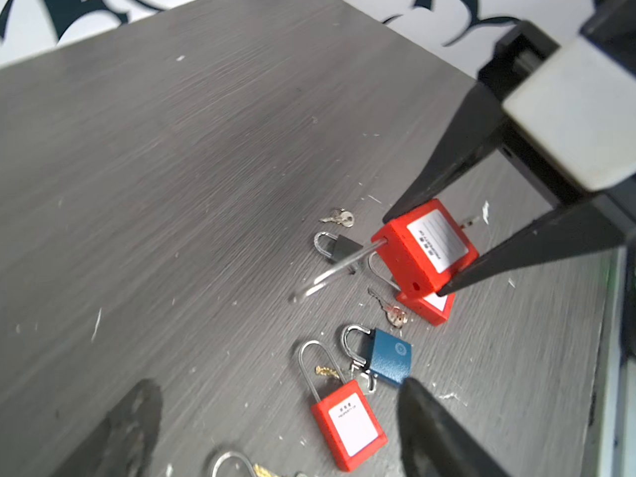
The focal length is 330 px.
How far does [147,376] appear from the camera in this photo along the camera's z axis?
255 mm

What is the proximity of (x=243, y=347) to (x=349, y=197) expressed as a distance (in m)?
0.20

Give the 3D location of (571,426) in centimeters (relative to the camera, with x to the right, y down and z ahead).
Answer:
(22.3, 15.6, 34.8)

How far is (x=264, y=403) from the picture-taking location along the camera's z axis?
0.27m

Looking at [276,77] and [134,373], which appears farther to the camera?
[276,77]

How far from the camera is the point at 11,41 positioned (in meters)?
0.36

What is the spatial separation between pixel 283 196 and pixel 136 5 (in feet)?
1.33

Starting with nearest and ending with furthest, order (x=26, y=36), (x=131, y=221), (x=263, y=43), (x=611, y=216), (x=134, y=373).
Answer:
(x=611, y=216) → (x=134, y=373) → (x=131, y=221) → (x=26, y=36) → (x=263, y=43)

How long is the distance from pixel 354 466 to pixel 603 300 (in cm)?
36.3

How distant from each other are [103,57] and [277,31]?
285 mm

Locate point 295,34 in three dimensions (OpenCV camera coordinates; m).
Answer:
(-0.041, -0.335, 0.558)

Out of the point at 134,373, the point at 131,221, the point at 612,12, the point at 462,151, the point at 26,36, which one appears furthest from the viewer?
the point at 26,36

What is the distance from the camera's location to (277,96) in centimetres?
46.2

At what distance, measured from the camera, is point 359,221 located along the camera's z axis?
39.2cm

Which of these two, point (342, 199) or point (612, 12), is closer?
point (612, 12)

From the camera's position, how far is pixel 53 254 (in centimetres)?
27.3

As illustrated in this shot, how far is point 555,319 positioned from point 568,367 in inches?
1.85

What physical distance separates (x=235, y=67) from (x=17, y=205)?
32.8 cm

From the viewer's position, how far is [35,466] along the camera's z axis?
21.1cm

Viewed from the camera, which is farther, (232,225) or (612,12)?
(232,225)

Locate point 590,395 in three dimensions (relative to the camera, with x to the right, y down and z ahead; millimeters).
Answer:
(256, 138, 370)

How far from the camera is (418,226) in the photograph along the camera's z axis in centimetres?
18.6

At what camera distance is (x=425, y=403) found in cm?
8.8
